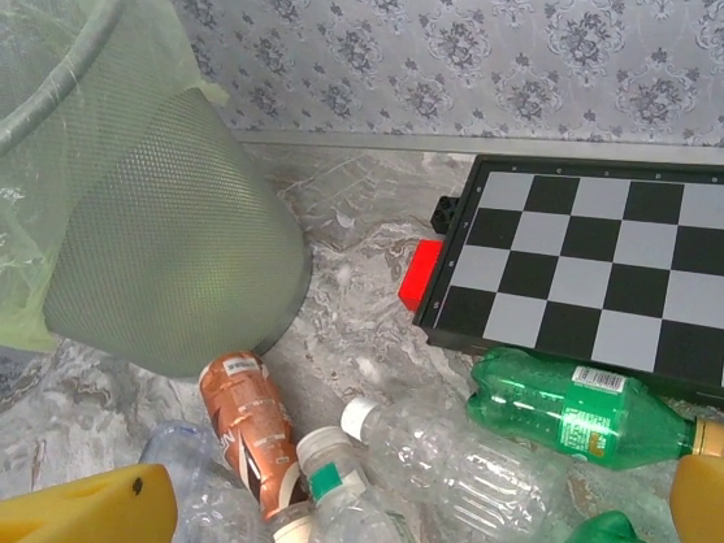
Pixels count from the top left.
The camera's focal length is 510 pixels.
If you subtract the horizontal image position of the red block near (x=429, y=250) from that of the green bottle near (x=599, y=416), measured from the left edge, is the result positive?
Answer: yes
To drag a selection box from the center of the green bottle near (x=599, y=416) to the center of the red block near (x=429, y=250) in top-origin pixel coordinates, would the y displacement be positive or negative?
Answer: negative
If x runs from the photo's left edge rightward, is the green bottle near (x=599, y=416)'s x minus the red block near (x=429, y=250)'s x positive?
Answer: yes
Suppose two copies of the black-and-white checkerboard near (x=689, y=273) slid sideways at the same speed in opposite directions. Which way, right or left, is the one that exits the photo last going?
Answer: left
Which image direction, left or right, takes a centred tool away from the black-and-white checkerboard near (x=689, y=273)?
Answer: left
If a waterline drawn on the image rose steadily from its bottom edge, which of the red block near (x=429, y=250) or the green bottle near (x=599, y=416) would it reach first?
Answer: the green bottle
